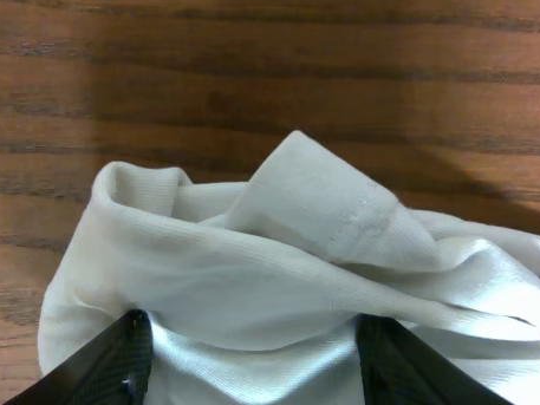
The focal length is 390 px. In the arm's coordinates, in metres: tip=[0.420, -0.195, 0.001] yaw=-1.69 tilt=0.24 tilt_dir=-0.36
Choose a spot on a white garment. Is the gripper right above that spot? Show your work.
White garment: pixel (255, 261)
Where the gripper would land: (242, 329)
Offset right in the image ≈ 0.002 m
Offset up in the image ≈ 0.023 m
Image right, in the arm's axes = (cos(yaw), sin(yaw)) = (cos(-1.69), sin(-1.69)) = (-0.119, -0.993)
Image up, in the arm's axes = (-sin(yaw), cos(yaw)) = (0.993, -0.119)
Move = offset right × image right + offset up × image up = 0.002 × (-0.119, -0.993) + 0.023 × (0.993, -0.119) = (0.023, -0.005) m
Target = tip + move = (0.420, -0.195) + (0.023, -0.005) = (0.443, -0.200) m
Length of the move = √(0.023² + (-0.005)²) = 0.024 m
Lined up (within 0.02 m)? 0.024 ≥ 0.02, so no
